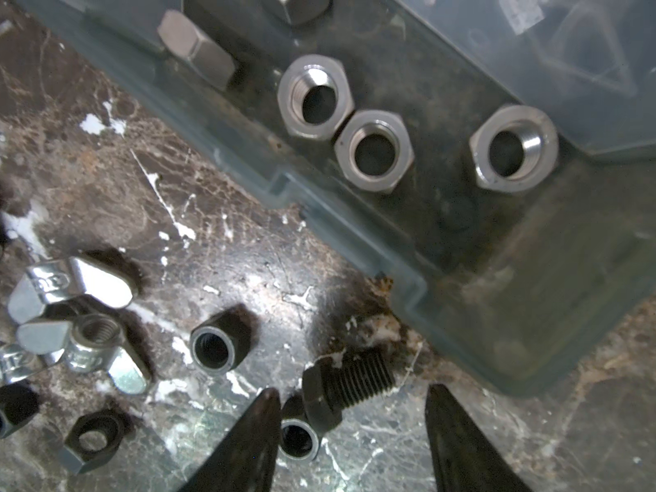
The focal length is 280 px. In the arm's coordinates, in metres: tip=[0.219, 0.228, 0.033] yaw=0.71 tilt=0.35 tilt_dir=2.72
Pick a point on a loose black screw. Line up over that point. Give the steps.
Loose black screw: pixel (366, 374)
Spot straight below the gripper: (356, 380)
Gap right in the image: about 0.003 m
Gap up in the image: about 0.001 m
Image right, in the arm's axes = (cos(yaw), sin(yaw)) = (cos(0.71), sin(0.71)) = (0.758, 0.652)
Image up, in the arm's axes = (-sin(yaw), cos(yaw)) = (-0.652, 0.758)
Move = gap right * image right + gap up * image up = 0.003 * (0.758, 0.652) + 0.001 * (-0.652, 0.758) = (0.002, 0.003) m
New position = tip + move = (0.219, 0.228) + (0.002, 0.003) = (0.221, 0.231) m
Distance to move = sqrt(0.002^2 + 0.003^2) = 0.004 m
Lined up before moving (within 0.02 m)? 0.004 < 0.02, so yes
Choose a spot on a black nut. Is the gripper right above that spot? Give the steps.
Black nut: pixel (299, 439)
Spot straight below the gripper: (356, 380)
Gap right in the image: about -0.026 m
Gap up in the image: about -0.032 m
Image right, in the arm's axes = (cos(yaw), sin(yaw)) = (cos(0.71), sin(0.71)) = (0.758, 0.652)
Image up, in the arm's axes = (-sin(yaw), cos(yaw)) = (-0.652, 0.758)
Move = gap right * image right + gap up * image up = -0.026 * (0.758, 0.652) + (-0.032) * (-0.652, 0.758) = (0.001, -0.041) m
New position = tip + move = (0.219, 0.228) + (0.001, -0.041) = (0.220, 0.187) m
Distance to move = sqrt(0.001^2 + (-0.041)^2) = 0.041 m
Lined up (within 0.02 m)? 0.041 >= 0.02, so no
